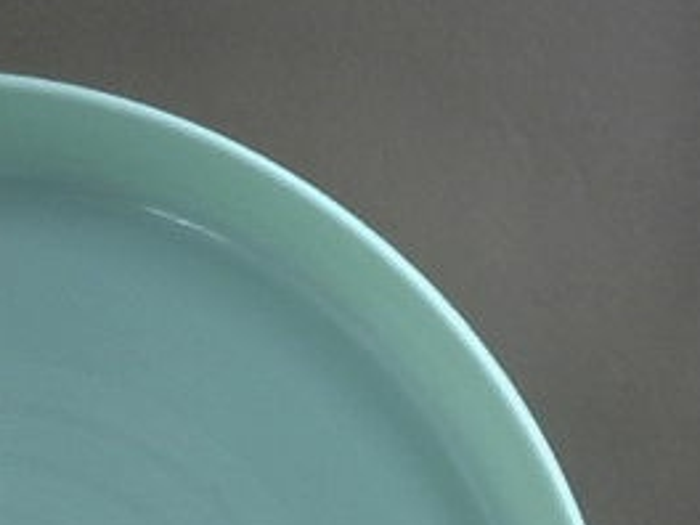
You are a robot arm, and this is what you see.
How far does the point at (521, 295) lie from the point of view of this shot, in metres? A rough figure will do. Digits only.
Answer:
0.18
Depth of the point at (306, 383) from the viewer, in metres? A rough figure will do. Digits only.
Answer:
0.17
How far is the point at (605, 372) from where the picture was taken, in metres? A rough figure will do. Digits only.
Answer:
0.18
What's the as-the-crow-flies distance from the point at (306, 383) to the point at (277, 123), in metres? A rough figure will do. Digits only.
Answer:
0.04
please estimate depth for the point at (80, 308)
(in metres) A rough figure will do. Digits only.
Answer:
0.18
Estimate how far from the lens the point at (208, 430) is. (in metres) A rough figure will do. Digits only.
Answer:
0.18
